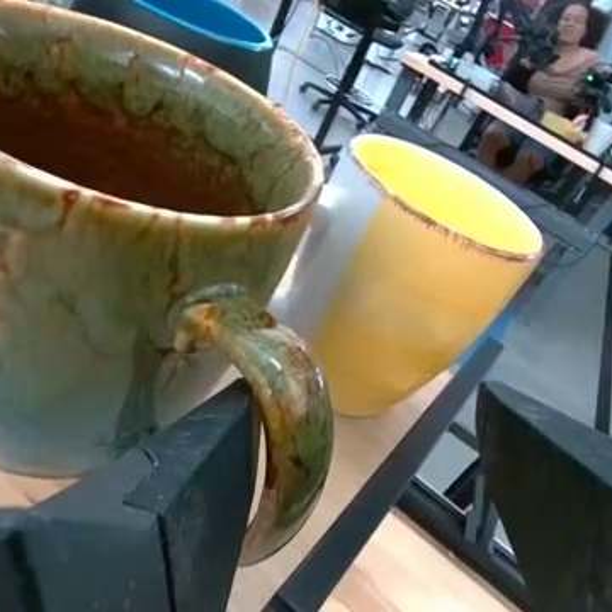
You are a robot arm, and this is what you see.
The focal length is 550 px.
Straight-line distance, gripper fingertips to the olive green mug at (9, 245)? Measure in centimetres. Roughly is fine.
approx. 7 centimeters
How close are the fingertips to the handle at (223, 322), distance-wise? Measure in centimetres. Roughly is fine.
approx. 3 centimeters
